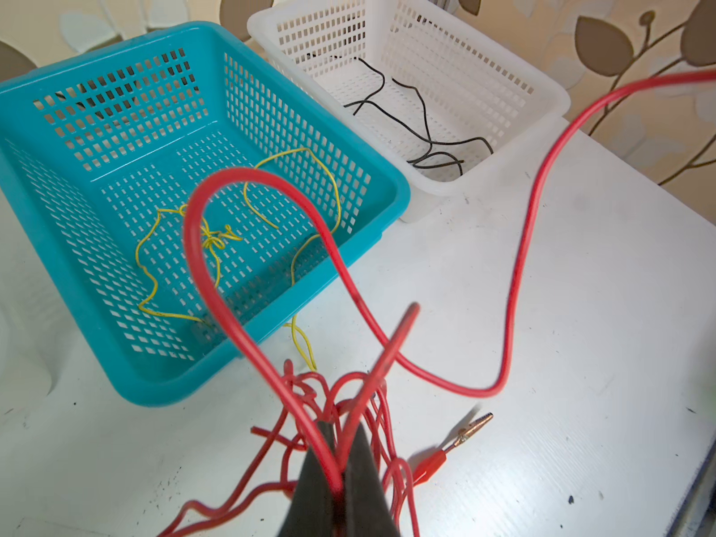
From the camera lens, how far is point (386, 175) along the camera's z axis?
0.277 metres

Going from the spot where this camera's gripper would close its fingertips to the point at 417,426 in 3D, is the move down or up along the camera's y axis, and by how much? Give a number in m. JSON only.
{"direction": "down", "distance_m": 0.086}

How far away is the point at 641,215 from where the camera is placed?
1.482 ft

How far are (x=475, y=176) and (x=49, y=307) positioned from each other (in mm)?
433

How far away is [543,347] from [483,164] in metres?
0.194

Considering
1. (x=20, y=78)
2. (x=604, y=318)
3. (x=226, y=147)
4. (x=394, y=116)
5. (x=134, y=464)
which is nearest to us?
(x=134, y=464)

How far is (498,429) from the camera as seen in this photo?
0.956 feet

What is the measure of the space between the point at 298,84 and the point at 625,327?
454 mm

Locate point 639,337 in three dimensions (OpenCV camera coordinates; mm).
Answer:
(315, 73, 359)

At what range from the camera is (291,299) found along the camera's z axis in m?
0.209

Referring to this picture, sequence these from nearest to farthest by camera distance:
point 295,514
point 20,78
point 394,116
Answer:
point 295,514 → point 20,78 → point 394,116

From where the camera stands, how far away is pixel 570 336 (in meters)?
0.347

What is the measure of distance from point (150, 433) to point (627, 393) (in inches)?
18.17

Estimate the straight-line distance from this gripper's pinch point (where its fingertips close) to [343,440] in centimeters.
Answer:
1.5

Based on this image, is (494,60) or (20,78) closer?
(20,78)

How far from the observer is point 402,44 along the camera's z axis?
1.591 feet

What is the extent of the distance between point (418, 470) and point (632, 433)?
0.219 m

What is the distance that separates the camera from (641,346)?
13.93 inches

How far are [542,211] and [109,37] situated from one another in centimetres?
61.0

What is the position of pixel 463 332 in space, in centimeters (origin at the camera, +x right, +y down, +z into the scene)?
(11.2, 6.4, 33.1)

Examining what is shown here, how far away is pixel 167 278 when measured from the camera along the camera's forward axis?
0.308 metres

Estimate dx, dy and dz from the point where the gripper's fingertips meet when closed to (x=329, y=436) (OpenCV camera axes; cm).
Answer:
(-0.1, -0.6, -0.9)

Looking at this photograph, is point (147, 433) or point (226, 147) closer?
point (147, 433)

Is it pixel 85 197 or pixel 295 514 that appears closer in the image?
pixel 295 514

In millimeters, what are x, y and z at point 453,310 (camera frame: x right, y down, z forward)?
(105, 44, 341)

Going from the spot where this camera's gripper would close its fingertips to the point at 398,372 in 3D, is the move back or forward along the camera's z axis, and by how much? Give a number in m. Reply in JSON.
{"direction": "forward", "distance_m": 0.207}

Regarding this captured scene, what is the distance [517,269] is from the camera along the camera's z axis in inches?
14.89
